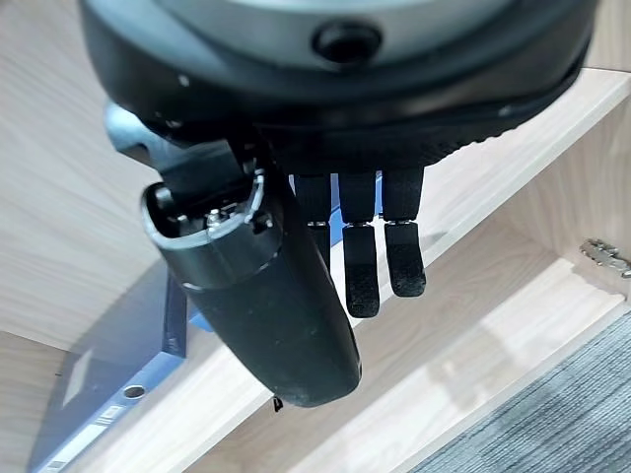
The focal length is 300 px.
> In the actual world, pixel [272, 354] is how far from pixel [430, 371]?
552 millimetres
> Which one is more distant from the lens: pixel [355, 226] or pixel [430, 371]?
pixel [430, 371]
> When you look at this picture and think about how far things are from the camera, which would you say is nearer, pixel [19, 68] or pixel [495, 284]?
pixel [19, 68]
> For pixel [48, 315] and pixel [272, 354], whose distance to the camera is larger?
pixel [48, 315]
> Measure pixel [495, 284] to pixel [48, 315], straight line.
775 millimetres
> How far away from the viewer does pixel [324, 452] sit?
562 millimetres
